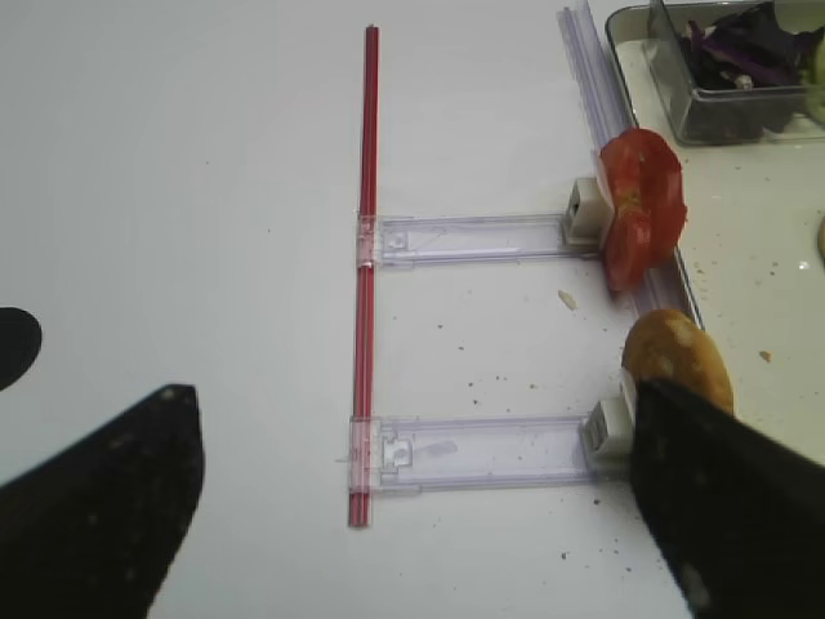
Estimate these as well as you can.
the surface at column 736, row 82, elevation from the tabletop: 32 millimetres.
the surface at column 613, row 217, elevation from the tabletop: 41 millimetres.
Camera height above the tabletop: 329 millimetres.
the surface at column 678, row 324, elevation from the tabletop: 83 millimetres.
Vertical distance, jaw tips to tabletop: 212 millimetres.
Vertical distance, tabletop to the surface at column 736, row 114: 26 millimetres.
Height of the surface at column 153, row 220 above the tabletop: 0 millimetres.
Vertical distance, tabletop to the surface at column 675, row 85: 24 millimetres.
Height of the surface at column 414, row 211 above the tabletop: 0 millimetres.
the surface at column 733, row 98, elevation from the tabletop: 42 millimetres.
